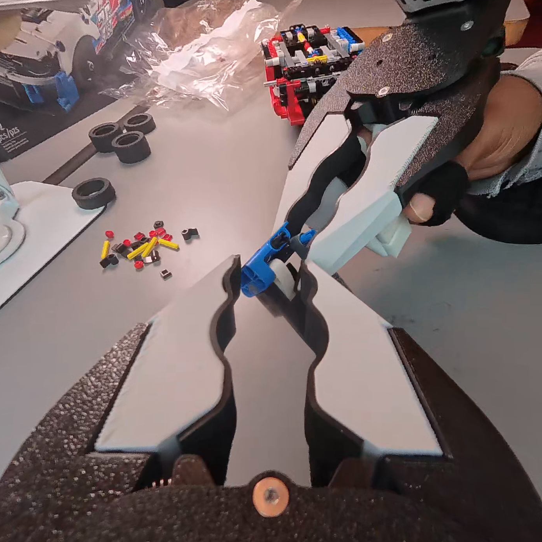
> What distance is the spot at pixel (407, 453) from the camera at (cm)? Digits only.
6.0
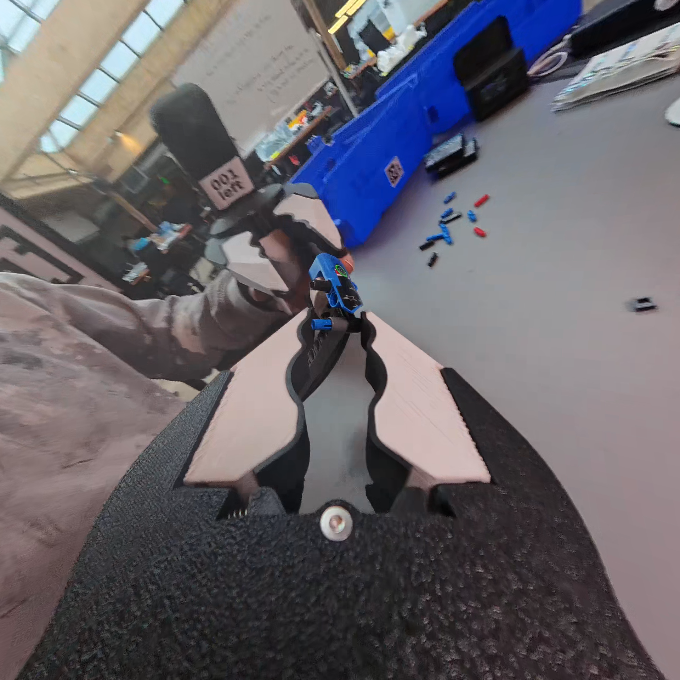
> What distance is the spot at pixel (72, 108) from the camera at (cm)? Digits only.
470.5
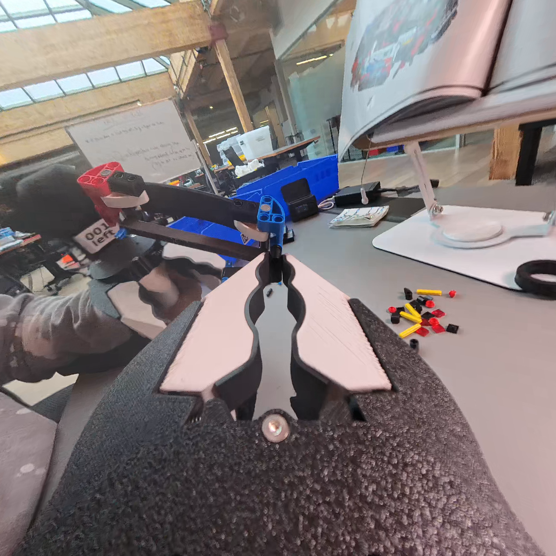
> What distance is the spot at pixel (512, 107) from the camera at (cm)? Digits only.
19.0
